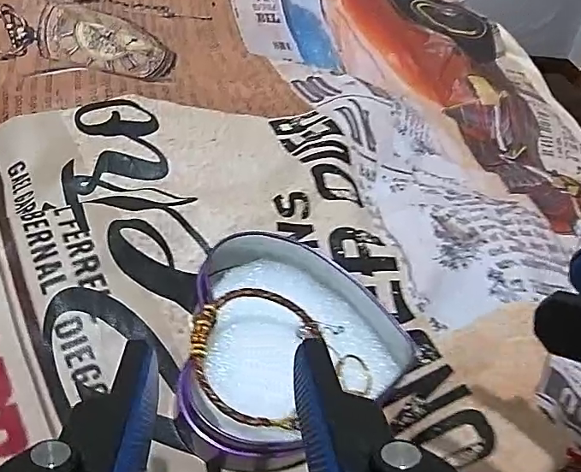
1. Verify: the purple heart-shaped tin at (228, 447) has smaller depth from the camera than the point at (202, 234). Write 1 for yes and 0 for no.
1
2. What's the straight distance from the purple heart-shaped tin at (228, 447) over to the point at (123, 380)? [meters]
around 0.097 meters
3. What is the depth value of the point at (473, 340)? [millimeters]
around 249 millimeters
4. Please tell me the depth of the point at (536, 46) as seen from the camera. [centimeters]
around 191.2 centimeters
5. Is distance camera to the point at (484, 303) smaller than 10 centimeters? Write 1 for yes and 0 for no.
0
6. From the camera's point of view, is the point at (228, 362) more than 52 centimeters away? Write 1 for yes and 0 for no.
0
